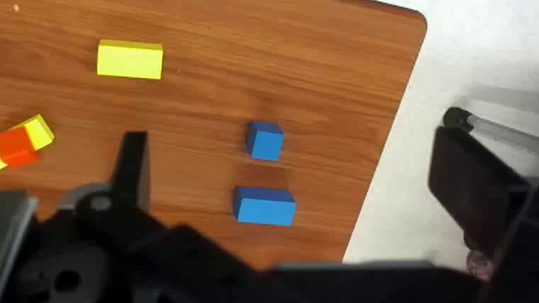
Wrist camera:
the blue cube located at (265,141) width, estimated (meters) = 0.04
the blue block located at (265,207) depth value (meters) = 0.54
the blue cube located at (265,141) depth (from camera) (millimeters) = 516
